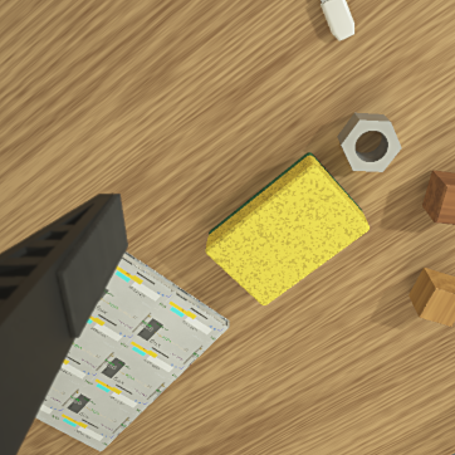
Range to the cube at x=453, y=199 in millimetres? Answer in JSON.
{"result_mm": 347}
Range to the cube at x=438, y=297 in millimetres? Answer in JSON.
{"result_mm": 380}
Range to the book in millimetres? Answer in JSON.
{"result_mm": 415}
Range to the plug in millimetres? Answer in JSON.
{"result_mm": 316}
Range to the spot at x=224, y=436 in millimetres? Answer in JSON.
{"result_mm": 470}
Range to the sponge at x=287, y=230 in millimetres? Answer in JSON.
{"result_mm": 352}
